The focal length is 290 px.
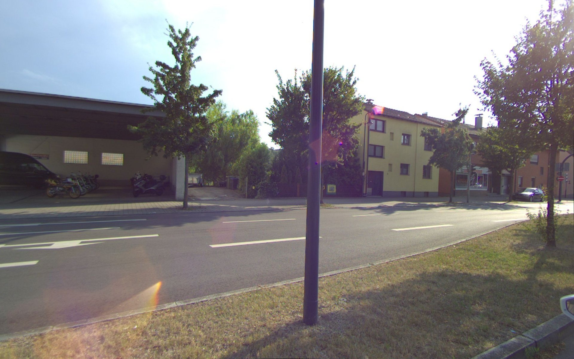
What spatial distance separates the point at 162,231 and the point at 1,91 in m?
12.3

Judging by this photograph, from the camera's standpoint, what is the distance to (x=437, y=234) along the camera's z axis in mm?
8168

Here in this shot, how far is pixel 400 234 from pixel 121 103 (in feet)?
50.3

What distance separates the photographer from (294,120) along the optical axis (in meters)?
16.3

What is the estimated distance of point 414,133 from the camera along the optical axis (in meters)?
28.8

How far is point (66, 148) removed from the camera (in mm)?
30510

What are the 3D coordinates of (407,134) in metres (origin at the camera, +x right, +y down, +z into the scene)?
(11.52, -4.39, 28.52)

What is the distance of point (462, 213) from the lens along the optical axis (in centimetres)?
1418

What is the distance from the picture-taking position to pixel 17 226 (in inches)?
327

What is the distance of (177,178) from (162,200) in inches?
67.9

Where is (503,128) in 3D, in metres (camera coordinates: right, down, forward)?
(4.70, -1.12, 6.45)

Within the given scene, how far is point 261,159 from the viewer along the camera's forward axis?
25.9 metres

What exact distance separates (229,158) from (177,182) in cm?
1128

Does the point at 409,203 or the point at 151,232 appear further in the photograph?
the point at 409,203

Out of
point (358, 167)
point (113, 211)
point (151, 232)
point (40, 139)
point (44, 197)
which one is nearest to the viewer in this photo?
point (151, 232)

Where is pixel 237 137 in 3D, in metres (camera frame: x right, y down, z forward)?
(-4.84, -3.99, 27.63)

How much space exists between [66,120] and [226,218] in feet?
58.6

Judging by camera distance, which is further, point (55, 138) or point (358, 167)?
point (55, 138)

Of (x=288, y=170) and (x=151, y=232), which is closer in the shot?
(x=151, y=232)

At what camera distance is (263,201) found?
17889mm

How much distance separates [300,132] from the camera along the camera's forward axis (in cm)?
1691

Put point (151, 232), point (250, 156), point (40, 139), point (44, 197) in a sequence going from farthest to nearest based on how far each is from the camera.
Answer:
point (40, 139) → point (250, 156) → point (44, 197) → point (151, 232)

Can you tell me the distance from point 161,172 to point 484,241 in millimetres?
33802
